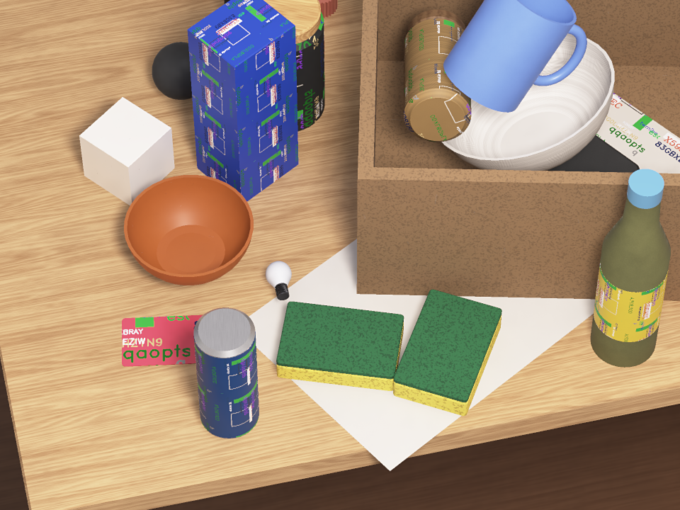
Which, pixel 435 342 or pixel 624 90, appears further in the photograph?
pixel 624 90

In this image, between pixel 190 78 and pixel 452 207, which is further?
pixel 190 78

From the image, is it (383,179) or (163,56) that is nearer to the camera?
(383,179)

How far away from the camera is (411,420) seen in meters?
2.333

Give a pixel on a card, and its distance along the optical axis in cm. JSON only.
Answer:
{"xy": [159, 341], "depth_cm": 238.5}

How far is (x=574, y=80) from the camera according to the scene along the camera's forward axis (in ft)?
8.129

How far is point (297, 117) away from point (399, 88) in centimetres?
11.7

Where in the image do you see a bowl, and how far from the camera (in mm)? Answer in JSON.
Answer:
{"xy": [188, 229], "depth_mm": 2459}

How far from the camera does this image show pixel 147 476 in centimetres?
229.8

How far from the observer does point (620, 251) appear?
2251mm

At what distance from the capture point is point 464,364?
2336 millimetres

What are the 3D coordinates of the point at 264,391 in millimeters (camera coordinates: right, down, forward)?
(-68, 123, 2353)

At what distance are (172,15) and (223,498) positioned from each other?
2.289 ft

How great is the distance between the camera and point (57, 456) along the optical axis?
2.311 metres

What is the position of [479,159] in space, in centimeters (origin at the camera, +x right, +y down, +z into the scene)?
(12.8, -8.8, 238.0)

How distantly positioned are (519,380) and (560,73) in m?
0.288

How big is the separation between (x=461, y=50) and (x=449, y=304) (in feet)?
0.760

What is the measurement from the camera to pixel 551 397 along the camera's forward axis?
92.46 inches

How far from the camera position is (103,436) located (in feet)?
7.622
